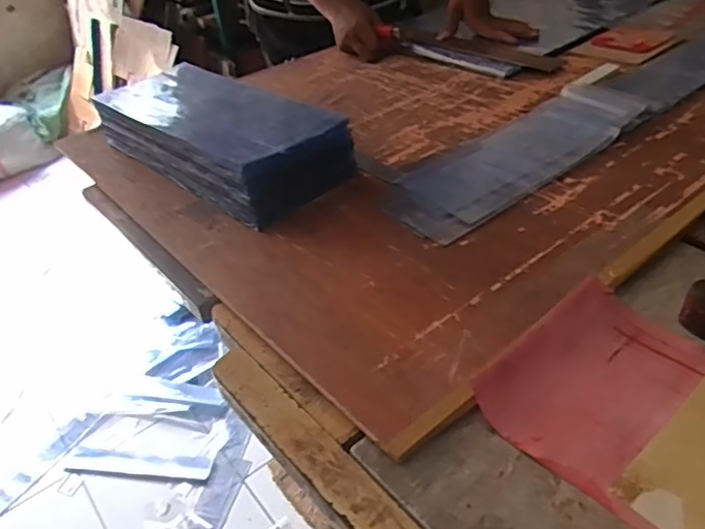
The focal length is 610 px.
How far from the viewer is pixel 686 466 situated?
411 millimetres

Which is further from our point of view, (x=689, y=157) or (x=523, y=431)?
(x=689, y=157)

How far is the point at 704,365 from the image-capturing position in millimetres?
486

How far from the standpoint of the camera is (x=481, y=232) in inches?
24.98

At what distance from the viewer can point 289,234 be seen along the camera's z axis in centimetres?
67.2

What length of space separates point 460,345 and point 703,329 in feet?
0.609

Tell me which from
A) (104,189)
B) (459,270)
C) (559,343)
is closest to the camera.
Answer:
(559,343)

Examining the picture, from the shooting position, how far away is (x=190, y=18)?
2595mm

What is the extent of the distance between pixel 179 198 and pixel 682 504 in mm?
618

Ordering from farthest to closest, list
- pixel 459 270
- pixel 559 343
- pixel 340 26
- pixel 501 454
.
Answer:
pixel 340 26, pixel 459 270, pixel 559 343, pixel 501 454

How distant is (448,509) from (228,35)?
2485mm

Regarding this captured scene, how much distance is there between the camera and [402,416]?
1.501 ft

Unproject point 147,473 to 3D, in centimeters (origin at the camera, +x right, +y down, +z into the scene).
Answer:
(-50.9, 51.8, 151.4)

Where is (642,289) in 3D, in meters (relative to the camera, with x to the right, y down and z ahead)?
(0.272, 0.024, 0.563)

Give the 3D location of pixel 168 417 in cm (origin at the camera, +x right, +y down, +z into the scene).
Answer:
(-49.5, 41.3, 164.5)

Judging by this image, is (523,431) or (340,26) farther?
(340,26)

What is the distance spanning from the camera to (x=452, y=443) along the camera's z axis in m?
0.445

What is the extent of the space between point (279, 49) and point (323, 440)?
1203mm

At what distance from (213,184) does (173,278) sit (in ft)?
0.444

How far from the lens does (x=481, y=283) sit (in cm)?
57.0

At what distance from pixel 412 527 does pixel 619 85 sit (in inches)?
29.02

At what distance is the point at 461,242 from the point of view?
627 mm

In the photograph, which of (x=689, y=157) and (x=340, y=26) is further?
(x=340, y=26)
